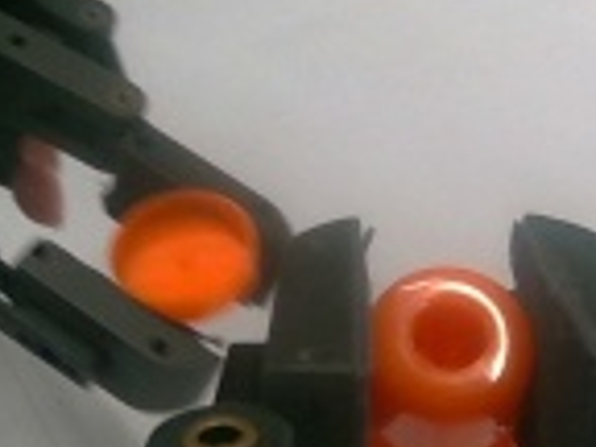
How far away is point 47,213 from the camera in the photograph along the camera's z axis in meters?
0.21

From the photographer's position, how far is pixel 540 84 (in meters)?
0.36

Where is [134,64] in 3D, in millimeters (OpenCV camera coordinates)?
(-75, -74, 425)

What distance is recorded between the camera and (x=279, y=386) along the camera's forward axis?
0.08 m

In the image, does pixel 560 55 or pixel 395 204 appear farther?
pixel 560 55

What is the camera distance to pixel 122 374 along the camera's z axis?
0.519 feet

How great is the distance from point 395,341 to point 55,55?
120 millimetres

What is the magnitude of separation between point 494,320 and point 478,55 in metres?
0.31

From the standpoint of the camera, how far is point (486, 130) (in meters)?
0.34

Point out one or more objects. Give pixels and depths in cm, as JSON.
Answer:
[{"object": "bottle", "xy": [440, 395], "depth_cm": 9.0}]

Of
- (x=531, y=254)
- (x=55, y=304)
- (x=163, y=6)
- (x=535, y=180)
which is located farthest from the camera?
(x=163, y=6)

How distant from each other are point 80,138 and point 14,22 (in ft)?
0.09

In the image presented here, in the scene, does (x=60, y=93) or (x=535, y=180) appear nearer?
(x=60, y=93)

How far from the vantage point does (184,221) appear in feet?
0.56

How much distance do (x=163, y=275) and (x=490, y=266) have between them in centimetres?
14.1

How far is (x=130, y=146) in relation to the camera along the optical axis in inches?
7.25

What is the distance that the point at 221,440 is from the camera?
73 mm

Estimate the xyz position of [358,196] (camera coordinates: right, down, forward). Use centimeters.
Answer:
(2.2, -0.9, 31.8)
